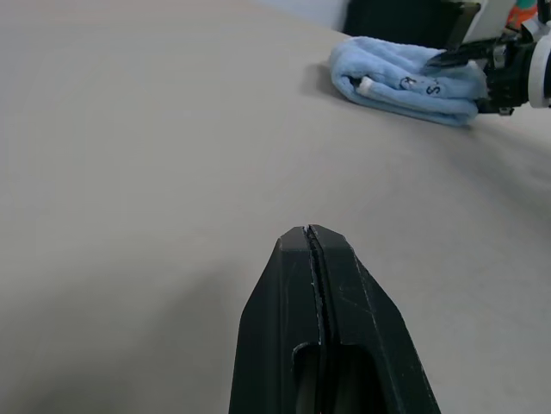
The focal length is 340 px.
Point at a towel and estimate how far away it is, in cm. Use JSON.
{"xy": [396, 77], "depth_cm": 36.5}
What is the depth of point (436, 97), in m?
0.367
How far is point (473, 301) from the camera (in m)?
0.182
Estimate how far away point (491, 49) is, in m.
0.323
